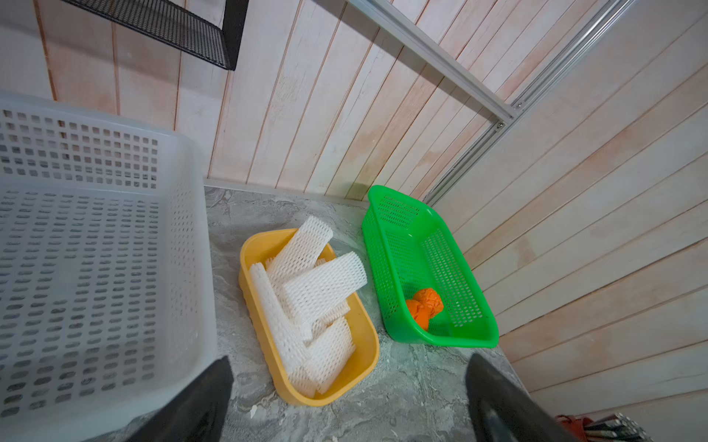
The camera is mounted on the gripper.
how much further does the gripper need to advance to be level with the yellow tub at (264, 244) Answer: 28.3cm
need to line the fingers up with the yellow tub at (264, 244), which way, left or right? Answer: Left
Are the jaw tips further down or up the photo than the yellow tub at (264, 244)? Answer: Down
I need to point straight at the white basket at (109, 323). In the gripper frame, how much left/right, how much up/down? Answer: Left: 27.4cm, then down: 13.4cm
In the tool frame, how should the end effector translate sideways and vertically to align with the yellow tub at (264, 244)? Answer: Left: 13.5cm, then down: 11.9cm
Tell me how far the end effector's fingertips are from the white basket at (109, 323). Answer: 33.7cm
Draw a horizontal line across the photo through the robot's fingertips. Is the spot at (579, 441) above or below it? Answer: Below
